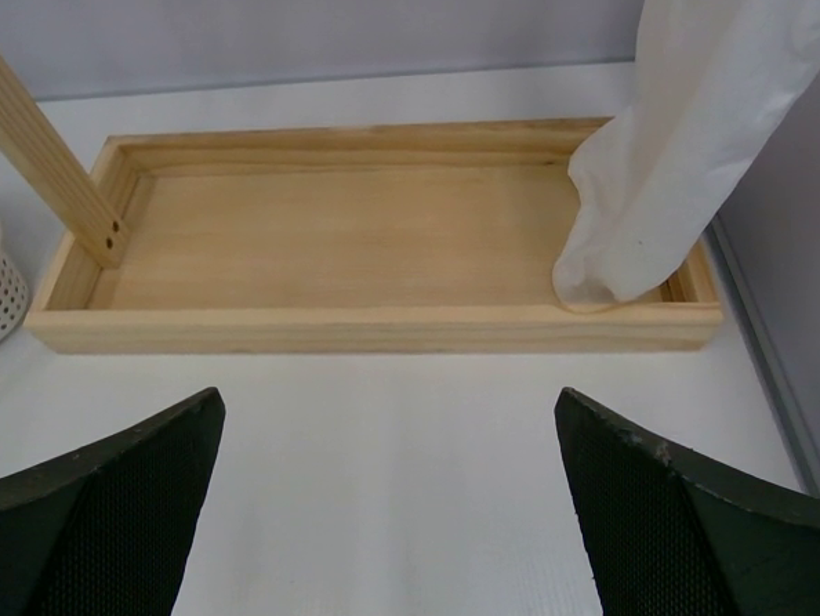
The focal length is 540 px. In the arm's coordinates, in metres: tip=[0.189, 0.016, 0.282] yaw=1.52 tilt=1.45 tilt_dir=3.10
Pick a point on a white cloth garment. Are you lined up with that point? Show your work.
White cloth garment: pixel (726, 55)
Spot straight below the gripper: (421, 565)
Error right in the image ≈ 0.152 m
Error up in the image ≈ 0.168 m
Image right, in the arm's axes = (cos(yaw), sin(yaw)) = (cos(1.52), sin(1.52)) = (0.051, 0.999)
Image up, in the arm's axes = (-sin(yaw), cos(yaw)) = (-0.999, 0.051)
Move = error right × image right + error up × image up = 0.152 × (0.051, 0.999) + 0.168 × (-0.999, 0.051) = (-0.160, 0.160) m
New position = tip + move = (0.189, 0.016) + (-0.160, 0.160) = (0.029, 0.176) m
Distance to move = √((-0.160)² + 0.160²) = 0.226 m
Lined up (within 0.02 m)? 0.226 ≥ 0.02, so no
